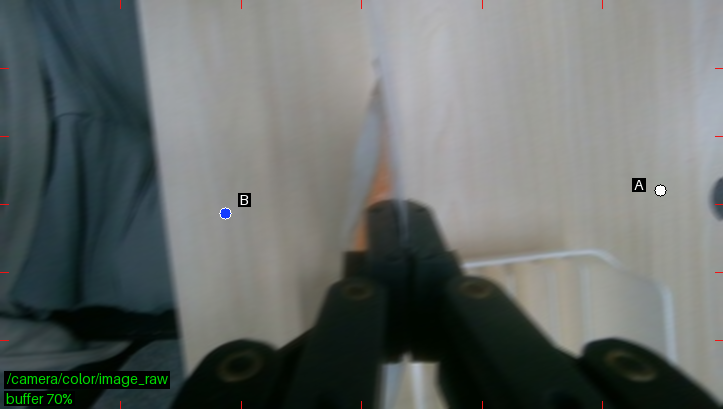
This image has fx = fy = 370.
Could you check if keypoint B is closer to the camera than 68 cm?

yep

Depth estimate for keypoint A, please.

approx. 33.5 cm

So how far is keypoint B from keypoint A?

approx. 39.3 cm

